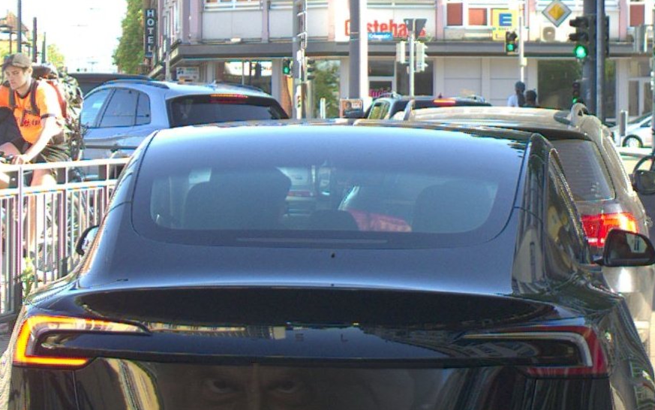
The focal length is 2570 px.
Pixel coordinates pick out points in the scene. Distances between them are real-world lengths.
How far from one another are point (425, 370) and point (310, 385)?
293 mm

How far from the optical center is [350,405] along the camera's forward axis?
21.0 feet

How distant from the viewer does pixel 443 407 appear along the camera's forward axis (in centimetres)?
639

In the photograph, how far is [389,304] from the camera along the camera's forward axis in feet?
21.1

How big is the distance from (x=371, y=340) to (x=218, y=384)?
0.40 m

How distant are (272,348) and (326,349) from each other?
5.8 inches

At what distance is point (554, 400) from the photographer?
6.36 m

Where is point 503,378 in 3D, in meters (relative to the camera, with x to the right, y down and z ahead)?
(0.44, 0.43, 6.40)

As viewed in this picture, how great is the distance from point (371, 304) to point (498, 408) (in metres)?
0.41

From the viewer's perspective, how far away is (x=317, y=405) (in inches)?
252

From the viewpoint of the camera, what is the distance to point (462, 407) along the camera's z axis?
640 centimetres

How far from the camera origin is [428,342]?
6.43m

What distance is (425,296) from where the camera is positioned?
643 centimetres

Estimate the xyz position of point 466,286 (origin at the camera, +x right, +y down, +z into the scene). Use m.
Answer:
(0.35, 0.20, 6.45)

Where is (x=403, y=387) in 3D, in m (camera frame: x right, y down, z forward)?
(0.19, 0.45, 6.38)

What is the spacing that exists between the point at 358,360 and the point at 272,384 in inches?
8.7

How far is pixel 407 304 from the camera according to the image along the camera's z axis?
640cm

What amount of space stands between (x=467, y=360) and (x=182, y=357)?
0.71 meters
